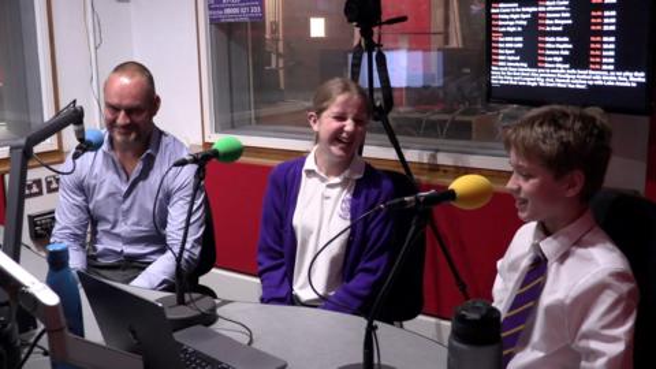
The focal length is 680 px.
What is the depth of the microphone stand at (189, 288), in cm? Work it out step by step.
Edge pixels: (180, 158), (189, 327)
Real size parallel to the image plane ≈ 36.3 cm
Apparent size = √((189 − 180)² + (327 − 158)²) = 169 px
Distance from the camera = focal length × real size ÷ apparent size = 680 × 36.3 ÷ 169 = 146.1 cm
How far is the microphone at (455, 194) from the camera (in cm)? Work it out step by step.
Edge pixels: (379, 205), (484, 205)
Real size parallel to the image plane ≈ 17.6 cm
Apparent size = 484 − 379 = 105 px
Distance from the camera = focal length × real size ÷ apparent size = 680 × 17.6 ÷ 105 = 114.0 cm
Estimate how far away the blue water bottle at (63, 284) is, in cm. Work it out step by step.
Edge pixels: (52, 243), (80, 336)
Real size parallel to the image plane ≈ 18.8 cm
Apparent size = √((80 − 52)² + (336 − 243)²) = 97 px
Distance from the camera = focal length × real size ÷ apparent size = 680 × 18.8 ÷ 97 = 131.8 cm
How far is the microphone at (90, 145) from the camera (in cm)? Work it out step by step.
Edge pixels: (93, 128), (75, 159)
Real size parallel to the image plane ≈ 8.0 cm
Apparent size = √((93 − 75)² + (159 − 128)²) = 36 px
Distance from the camera = focal length × real size ÷ apparent size = 680 × 8.0 ÷ 36 = 151.1 cm
